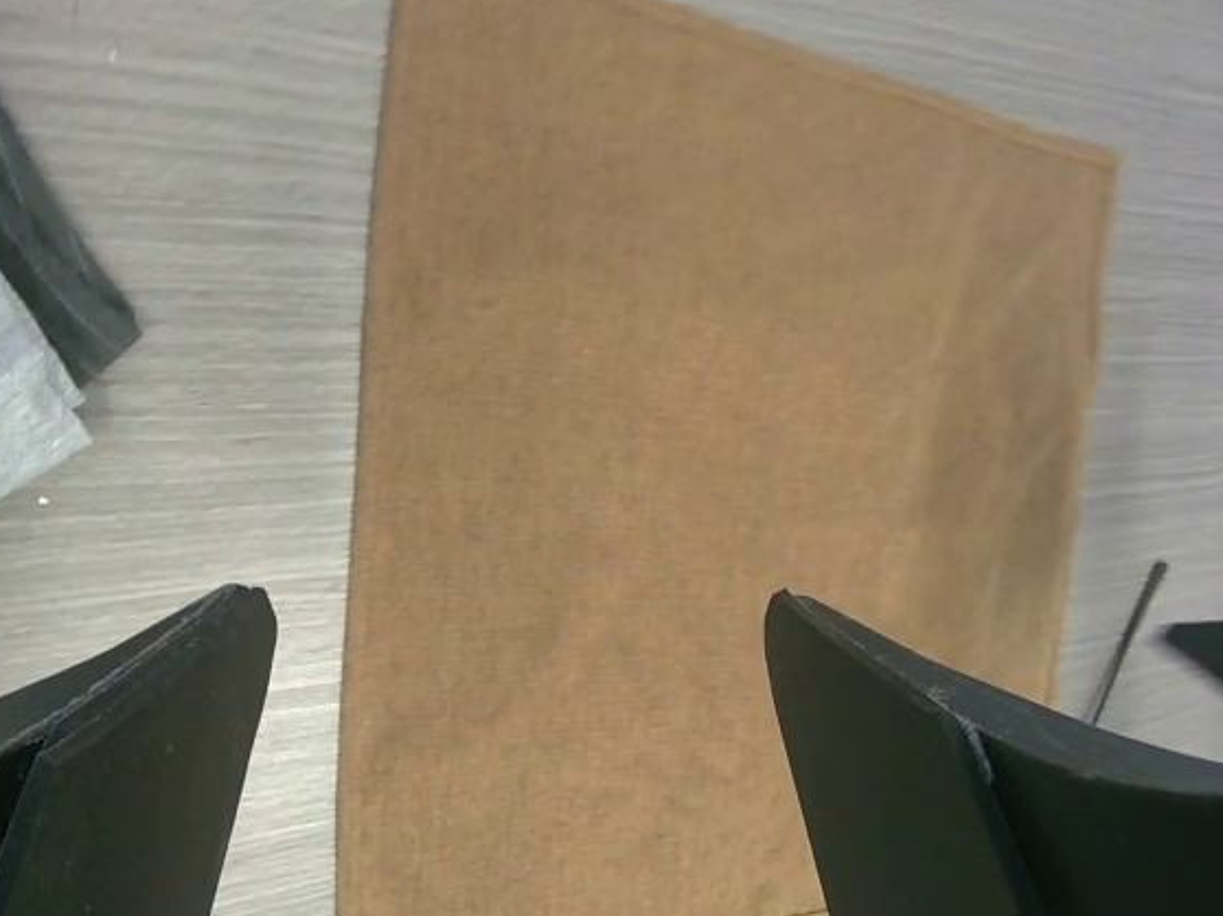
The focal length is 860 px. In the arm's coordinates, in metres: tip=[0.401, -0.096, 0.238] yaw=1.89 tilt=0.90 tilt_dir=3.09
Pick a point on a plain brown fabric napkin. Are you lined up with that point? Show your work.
Plain brown fabric napkin: pixel (733, 323)
Going straight down, the gripper lands at: (295, 512)
Error right in the picture ≈ 0.217 m
Error up in the picture ≈ 0.088 m
Picture right, in the arm's axes = (cos(yaw), sin(yaw)) = (cos(1.89), sin(1.89)) = (-0.314, 0.949)
Picture up, in the arm's axes = (-sin(yaw), cos(yaw)) = (-0.949, -0.314)
Move = error right · picture right + error up · picture up = 0.217 · (-0.314, 0.949) + 0.088 · (-0.949, -0.314) = (-0.152, 0.178) m
Target = tip + move = (0.401, -0.096) + (-0.152, 0.178) = (0.249, 0.082) m
Distance to move = √((-0.152)² + 0.178²) = 0.234 m
Lined up (within 0.02 m)? 0.234 ≥ 0.02, so no
